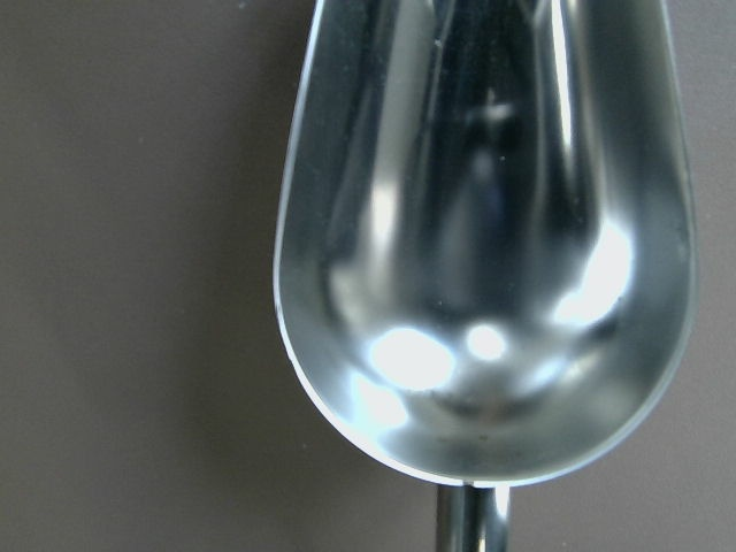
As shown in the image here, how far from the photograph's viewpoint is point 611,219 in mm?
141

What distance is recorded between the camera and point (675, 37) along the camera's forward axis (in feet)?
0.495

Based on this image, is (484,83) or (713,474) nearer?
(484,83)

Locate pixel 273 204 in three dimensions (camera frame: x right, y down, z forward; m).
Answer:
(-0.029, -0.021, 0.159)

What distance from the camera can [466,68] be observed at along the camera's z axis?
0.138 meters

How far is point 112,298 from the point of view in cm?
16.5

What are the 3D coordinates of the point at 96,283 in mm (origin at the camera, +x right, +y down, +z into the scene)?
(-84, 3, 163)

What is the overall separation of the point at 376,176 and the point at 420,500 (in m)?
0.114

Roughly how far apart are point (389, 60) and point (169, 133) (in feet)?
0.219

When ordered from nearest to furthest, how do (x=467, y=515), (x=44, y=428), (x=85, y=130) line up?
(x=467, y=515)
(x=85, y=130)
(x=44, y=428)

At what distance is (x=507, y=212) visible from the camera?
0.477 feet

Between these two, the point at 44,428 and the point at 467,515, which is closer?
the point at 467,515

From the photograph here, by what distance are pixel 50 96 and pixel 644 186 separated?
6.53 inches

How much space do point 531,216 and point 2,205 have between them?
6.04 inches

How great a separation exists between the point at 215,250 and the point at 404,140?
0.066 meters

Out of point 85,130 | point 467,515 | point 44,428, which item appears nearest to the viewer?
point 467,515

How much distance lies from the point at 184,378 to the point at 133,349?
0.018m

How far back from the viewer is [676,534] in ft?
0.625

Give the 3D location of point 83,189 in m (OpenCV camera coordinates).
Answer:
(-0.084, -0.025, 0.157)

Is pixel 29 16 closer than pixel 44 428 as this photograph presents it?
Yes

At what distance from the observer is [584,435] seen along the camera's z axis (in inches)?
5.27

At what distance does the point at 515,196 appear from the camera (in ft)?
0.475

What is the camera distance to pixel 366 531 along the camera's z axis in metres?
0.187
